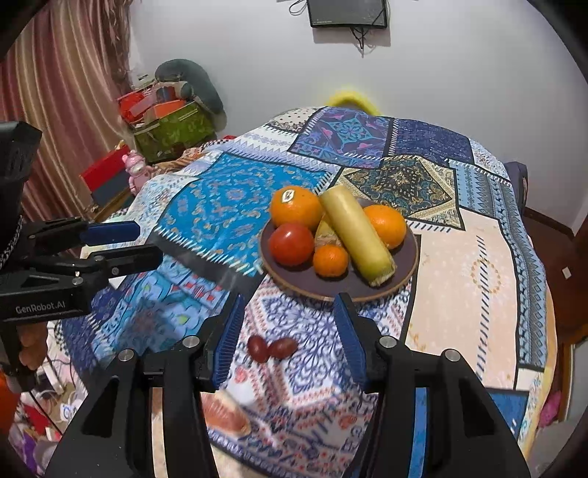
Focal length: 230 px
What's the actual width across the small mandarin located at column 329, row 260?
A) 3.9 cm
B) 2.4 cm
A
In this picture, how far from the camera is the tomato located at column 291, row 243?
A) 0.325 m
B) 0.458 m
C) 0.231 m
C
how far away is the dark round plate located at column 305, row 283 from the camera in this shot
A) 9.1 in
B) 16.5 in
A
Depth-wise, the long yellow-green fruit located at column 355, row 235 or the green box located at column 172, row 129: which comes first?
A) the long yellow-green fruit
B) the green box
A
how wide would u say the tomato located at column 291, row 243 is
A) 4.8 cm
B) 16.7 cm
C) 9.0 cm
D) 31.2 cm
A
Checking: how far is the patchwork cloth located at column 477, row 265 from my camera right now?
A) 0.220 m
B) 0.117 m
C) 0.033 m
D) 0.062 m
A
